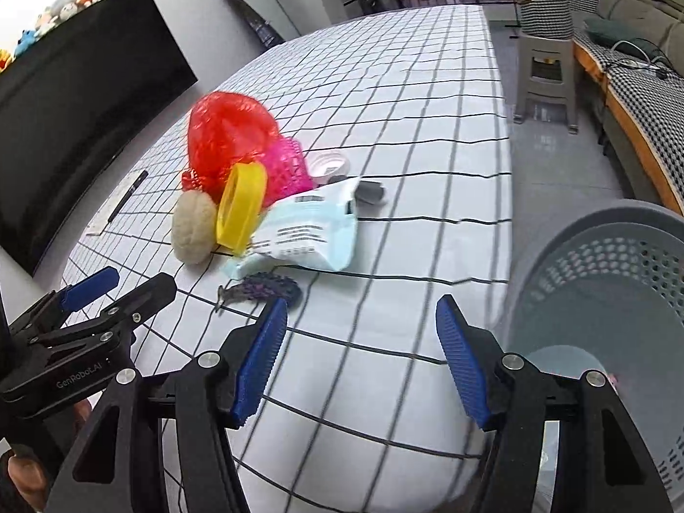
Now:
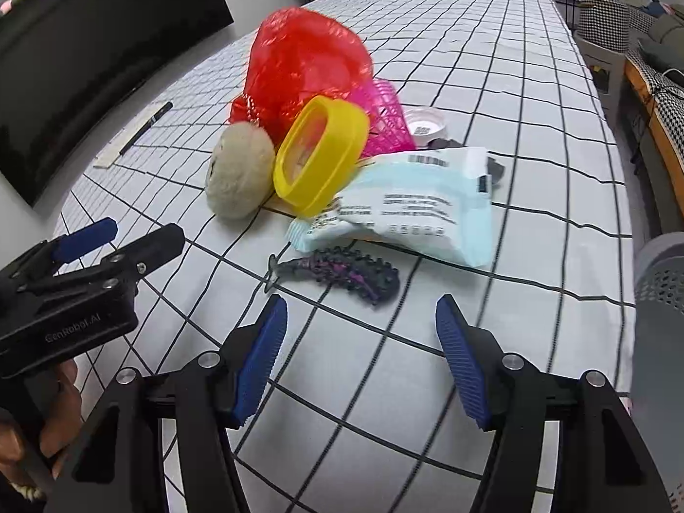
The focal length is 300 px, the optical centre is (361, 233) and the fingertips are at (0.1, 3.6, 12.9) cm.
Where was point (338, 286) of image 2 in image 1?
[262, 300]
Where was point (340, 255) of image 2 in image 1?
[259, 278]
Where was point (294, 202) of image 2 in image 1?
[227, 245]
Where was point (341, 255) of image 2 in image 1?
[260, 278]
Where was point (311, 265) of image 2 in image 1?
[242, 288]
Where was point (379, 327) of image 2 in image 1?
[289, 326]
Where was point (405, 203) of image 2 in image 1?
[290, 233]
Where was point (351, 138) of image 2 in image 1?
[254, 192]
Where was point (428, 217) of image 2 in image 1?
[304, 240]
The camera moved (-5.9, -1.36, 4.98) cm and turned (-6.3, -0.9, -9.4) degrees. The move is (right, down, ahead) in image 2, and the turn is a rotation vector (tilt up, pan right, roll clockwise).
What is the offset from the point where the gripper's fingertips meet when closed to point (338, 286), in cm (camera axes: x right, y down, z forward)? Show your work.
Same point in image 1: (262, 300)
Lens distortion: too large to triangulate
Estimated depth: about 15.4 cm
Right of the camera = (x - centre x) * depth / focal length = (338 - 361) * 15.4 / 300 = -1.2 cm
Down from the camera = (y - centre y) * depth / focal length = (286 - 233) * 15.4 / 300 = 2.7 cm
From the fingertips = (right, down, depth) - fingertips = (-1.2, 2.7, 15.4) - (0.1, 3.6, 12.9) = (-1.3, -0.9, 2.5) cm
Would the fingertips close on that exact spot? no
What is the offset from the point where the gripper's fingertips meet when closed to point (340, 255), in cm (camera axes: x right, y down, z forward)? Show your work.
Same point in image 1: (259, 278)
Lens distortion: too large to triangulate
Estimated depth: about 15.1 cm
Right of the camera = (x - centre x) * depth / focal length = (340 - 361) * 15.1 / 300 = -1.1 cm
Down from the camera = (y - centre y) * depth / focal length = (255 - 233) * 15.1 / 300 = 1.1 cm
From the fingertips = (right, down, depth) - fingertips = (-1.1, 1.1, 15.1) - (0.1, 3.6, 12.9) = (-1.2, -2.5, 2.2) cm
Would the fingertips close on that exact spot? no
